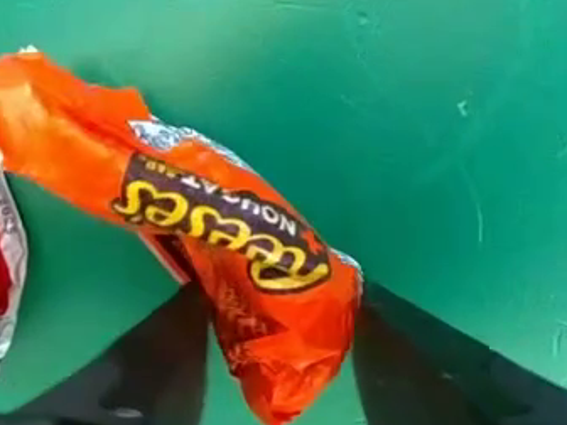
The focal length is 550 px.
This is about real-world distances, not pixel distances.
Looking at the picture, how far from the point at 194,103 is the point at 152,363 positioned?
0.052m

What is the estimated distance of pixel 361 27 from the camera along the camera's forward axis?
10.0 cm

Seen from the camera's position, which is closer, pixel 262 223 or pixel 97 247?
pixel 262 223

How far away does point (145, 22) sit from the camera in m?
0.098

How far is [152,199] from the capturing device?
7.7 cm

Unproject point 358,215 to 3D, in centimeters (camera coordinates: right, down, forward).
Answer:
(1.4, 0.1, 10.8)

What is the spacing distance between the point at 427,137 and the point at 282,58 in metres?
0.031

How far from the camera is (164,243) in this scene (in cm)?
10.3

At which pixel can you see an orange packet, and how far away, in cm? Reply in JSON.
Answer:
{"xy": [223, 233], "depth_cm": 8.2}

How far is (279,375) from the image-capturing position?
9.2 centimetres

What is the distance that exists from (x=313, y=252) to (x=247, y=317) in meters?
0.016

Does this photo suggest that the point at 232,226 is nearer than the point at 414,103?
Yes

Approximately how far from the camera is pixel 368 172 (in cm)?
10.7

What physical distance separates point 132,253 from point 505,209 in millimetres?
73

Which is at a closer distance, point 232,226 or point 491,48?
point 232,226

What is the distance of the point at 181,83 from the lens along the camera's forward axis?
0.101 metres

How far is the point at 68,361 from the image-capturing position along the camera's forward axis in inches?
4.44

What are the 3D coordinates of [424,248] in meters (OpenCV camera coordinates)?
(0.027, 0.007, 0.111)
